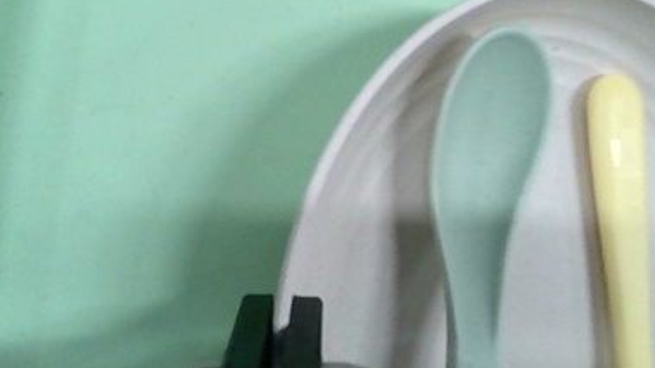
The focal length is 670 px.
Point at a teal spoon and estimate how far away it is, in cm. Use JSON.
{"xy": [493, 118], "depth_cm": 17.1}
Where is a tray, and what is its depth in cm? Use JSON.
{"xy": [182, 33], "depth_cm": 18.5}
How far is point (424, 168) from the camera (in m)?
0.17
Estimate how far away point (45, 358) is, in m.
0.16
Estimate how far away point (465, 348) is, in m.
0.16
